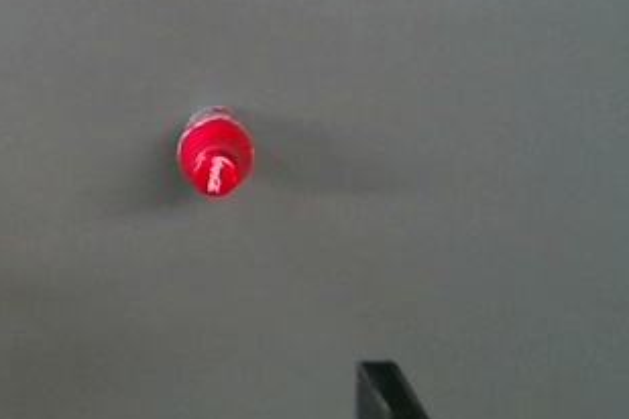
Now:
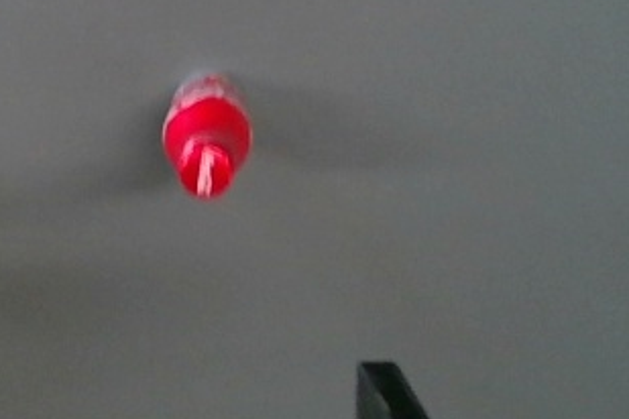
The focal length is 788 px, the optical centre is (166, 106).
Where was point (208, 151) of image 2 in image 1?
[217, 159]
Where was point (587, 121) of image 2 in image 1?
[545, 151]
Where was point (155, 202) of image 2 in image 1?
[167, 219]
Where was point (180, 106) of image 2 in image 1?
[193, 126]
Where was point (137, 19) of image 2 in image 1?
[155, 58]
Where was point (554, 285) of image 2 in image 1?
[522, 299]
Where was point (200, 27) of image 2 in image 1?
[209, 66]
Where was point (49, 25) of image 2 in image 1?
[79, 62]
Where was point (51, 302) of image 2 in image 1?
[73, 309]
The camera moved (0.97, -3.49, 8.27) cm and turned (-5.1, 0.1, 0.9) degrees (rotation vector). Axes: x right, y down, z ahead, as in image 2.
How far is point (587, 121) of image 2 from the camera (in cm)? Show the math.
In image 1: (545, 151)
Lens distortion: small
With the camera's turn undone = (545, 151) rotated by (5.1, -0.1, -0.9) degrees = (543, 75)
Shift in y = 75 − 121 = -46 px
Pixels from centre = 75 − 106 = -31 px
Depth = (focal length × move down − pixels from centre × move ahead) / shift = (788 × (-3.49) − (-31) × 8.27) / (-46) = (-2750.12 − (-256.37)) / (-46) = -2493.75 / (-46) = 54.2 cm
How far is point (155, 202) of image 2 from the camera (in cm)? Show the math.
In image 1: (167, 219)
Lens distortion: small
With the camera's turn undone = (167, 219) rotated by (5.1, -0.1, -0.9) degrees = (167, 148)
Shift in y = 148 − 202 = -54 px
Pixels from centre = 148 − 106 = 42 px
Depth = (focal length × move down − pixels from centre × move ahead) / shift = (788 × (-3.49) − 42 × 8.27) / (-54) = (-2750.12 − 347.34) / (-54) = -3097.46 / (-54) = 57.4 cm
